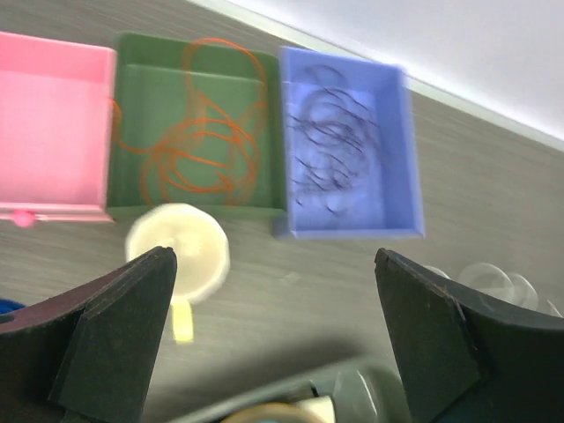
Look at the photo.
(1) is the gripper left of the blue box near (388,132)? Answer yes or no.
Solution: Yes
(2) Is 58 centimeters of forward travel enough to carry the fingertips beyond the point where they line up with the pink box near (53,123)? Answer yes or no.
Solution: Yes
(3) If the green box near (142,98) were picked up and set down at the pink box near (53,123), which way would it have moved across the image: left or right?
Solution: left
